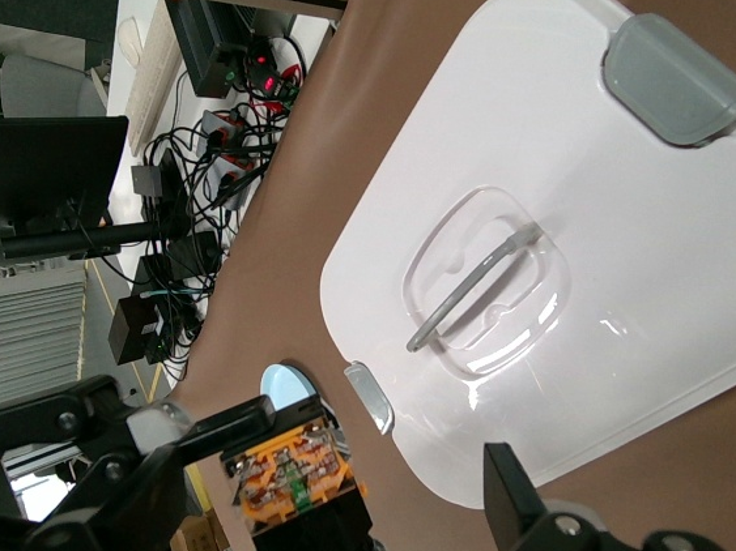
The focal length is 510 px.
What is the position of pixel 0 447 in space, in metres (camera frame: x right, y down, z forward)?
(-0.128, 0.060, 0.176)

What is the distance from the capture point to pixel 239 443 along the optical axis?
175mm

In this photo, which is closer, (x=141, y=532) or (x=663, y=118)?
(x=141, y=532)

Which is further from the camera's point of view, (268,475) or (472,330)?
(472,330)

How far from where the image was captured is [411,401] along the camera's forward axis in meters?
0.392

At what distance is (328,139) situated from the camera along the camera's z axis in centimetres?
64.1

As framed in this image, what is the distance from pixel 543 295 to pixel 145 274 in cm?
106.0

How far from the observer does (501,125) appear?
0.943ft

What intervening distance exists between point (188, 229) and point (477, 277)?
0.879m

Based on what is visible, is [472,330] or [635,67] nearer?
[635,67]

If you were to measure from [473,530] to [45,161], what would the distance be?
858 mm

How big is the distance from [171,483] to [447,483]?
0.922ft

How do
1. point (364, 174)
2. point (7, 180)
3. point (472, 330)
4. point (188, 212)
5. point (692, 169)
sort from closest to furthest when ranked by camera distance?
point (692, 169)
point (472, 330)
point (364, 174)
point (7, 180)
point (188, 212)

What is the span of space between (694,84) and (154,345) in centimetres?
125.9

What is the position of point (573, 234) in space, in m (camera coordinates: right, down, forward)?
(0.110, -0.022, 0.269)

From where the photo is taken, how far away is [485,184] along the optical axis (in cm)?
30.5

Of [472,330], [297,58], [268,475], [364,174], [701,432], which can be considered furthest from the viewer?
[297,58]

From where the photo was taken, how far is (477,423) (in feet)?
1.140

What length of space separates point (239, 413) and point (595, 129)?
0.211m

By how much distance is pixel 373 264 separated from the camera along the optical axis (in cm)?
39.7

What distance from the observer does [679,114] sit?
218mm

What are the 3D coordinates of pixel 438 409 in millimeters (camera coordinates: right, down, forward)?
(52, 98, 372)

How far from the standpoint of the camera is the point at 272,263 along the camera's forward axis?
810 mm
